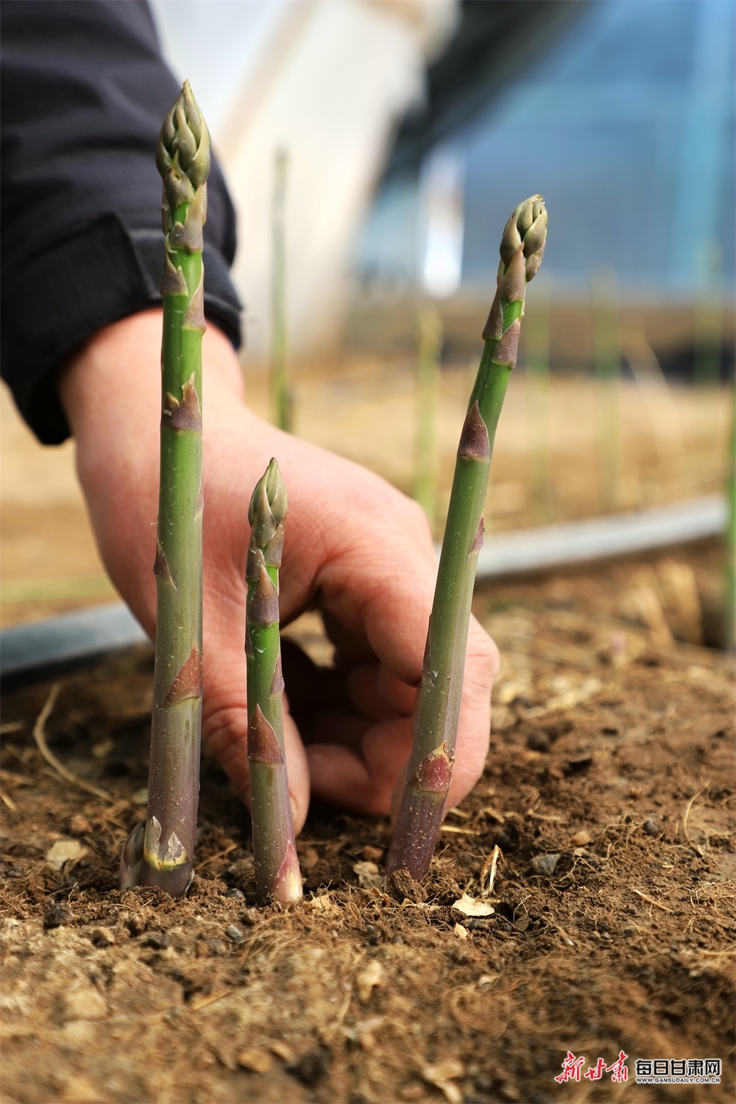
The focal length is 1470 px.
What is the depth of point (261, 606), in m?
0.389
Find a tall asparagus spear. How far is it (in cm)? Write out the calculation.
Pixel: (176, 518)
Edge pixels: (170, 887), (187, 82)
Apparent size = √((187 − 170)² + (887 − 82)²) = 805 px
Real size ≈ 21.5 cm
Depth = focal length × real size ÷ apparent size = 1470 × 21.5 ÷ 805 = 39.3 cm
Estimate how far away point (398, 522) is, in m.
0.482
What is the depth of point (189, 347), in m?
0.379
